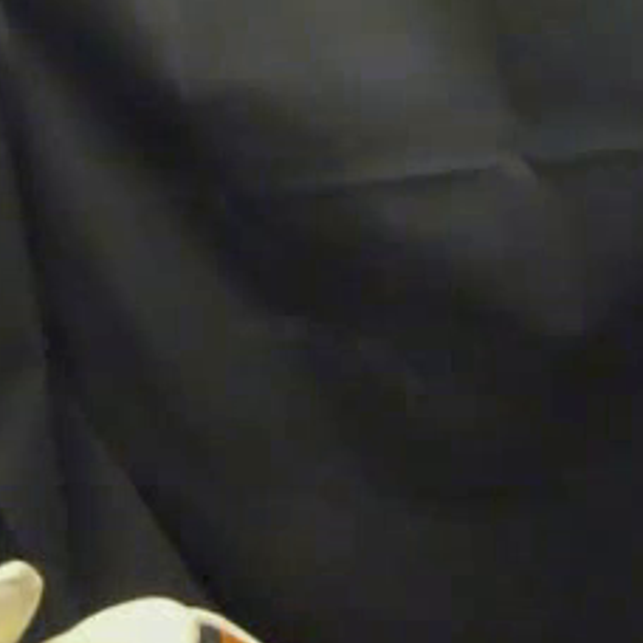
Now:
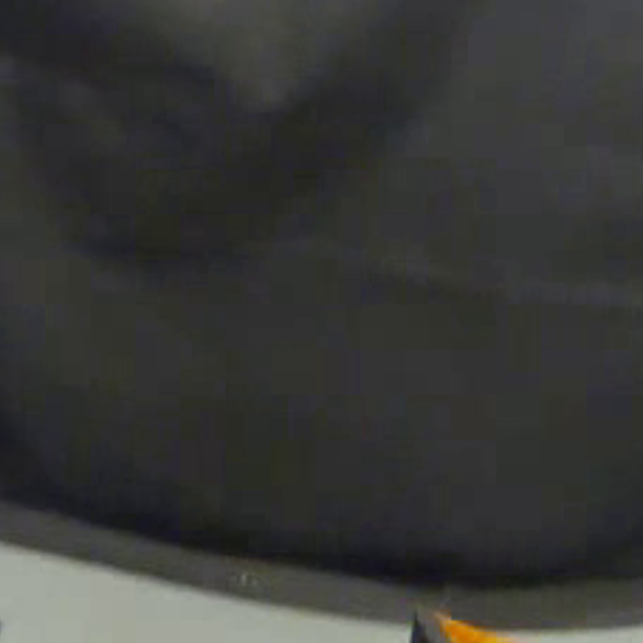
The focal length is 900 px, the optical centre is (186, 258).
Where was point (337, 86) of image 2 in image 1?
[642, 300]
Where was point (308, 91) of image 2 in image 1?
[614, 311]
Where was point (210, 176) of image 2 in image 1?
[527, 413]
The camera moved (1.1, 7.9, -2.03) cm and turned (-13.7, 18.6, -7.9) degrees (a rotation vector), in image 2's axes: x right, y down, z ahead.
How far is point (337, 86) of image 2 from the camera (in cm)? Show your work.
In image 1: (642, 300)
Lens distortion: too large to triangulate
Depth ≈ 82.0 cm
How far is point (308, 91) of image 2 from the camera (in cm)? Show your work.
In image 1: (614, 311)
Lens distortion: too large to triangulate
Depth ≈ 82.6 cm
